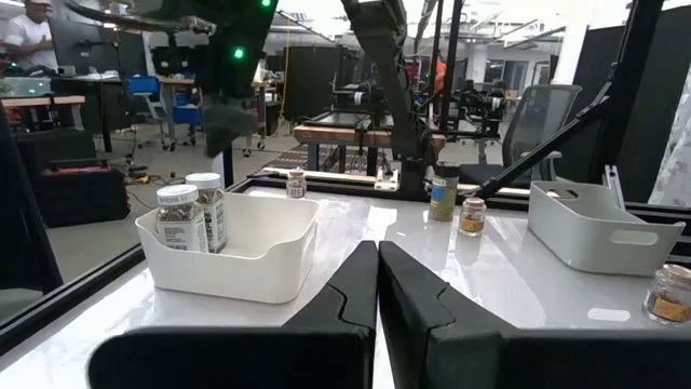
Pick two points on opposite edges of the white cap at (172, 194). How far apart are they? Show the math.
Real size ≈ 4.3 cm
Edge pixels: (158, 196), (198, 193)
Size in pixels = √((198 - 158)² + (196 - 193)²) = 40 px
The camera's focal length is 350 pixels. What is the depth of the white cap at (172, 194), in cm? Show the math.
Depth = focal length · real size / size in pixels = 350 · 4.3 / 40 = 37.6 cm
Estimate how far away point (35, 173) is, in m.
2.427
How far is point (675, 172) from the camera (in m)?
2.416
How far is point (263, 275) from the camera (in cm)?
36.8
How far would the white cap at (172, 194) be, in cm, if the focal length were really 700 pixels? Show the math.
Depth = focal length · real size / size in pixels = 700 · 4.3 / 40 = 75.2 cm
